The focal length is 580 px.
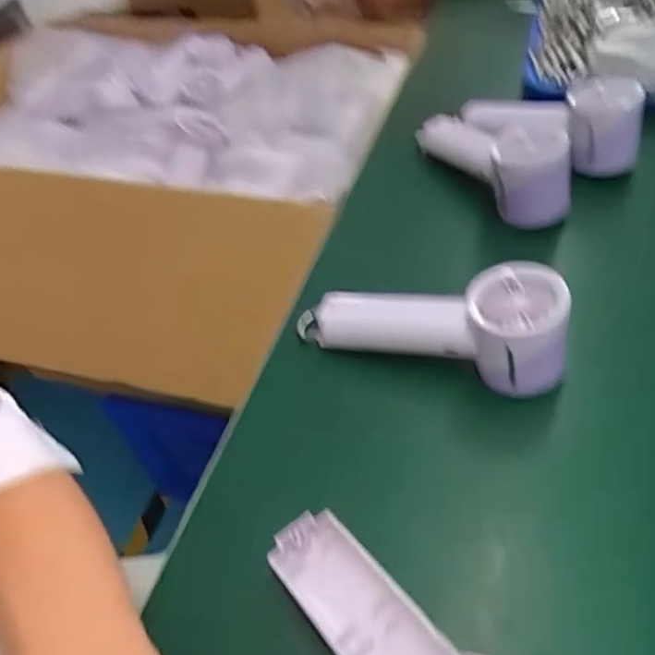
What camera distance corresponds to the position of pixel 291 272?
0.583 meters

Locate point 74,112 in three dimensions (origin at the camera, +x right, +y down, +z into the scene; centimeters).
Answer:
(-35.1, -29.8, 92.8)

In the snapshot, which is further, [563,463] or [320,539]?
[563,463]

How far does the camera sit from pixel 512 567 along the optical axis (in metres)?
0.693

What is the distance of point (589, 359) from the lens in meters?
0.613

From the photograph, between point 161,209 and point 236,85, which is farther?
point 236,85

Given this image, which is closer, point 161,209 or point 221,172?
point 161,209

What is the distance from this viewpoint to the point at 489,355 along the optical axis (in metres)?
0.362

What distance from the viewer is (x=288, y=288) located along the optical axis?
597 mm

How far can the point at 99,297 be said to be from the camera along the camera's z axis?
648 mm

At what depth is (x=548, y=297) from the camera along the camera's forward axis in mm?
358

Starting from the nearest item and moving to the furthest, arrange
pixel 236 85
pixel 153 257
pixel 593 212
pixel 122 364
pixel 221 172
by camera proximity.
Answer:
pixel 593 212 → pixel 153 257 → pixel 122 364 → pixel 221 172 → pixel 236 85

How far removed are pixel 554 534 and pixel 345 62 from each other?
2.424 feet

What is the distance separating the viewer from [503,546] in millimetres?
696

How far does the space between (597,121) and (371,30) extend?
52.3 centimetres

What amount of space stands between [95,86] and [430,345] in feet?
2.486

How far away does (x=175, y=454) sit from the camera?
1105 mm

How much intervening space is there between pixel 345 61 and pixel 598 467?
27.08 inches

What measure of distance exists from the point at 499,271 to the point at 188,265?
328 millimetres

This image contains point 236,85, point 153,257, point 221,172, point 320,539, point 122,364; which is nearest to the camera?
point 320,539

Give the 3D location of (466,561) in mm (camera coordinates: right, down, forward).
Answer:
(179, 302, 702)

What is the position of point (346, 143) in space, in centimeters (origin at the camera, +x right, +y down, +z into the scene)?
(3.1, -23.8, 80.5)

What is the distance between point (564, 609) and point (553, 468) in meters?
0.186
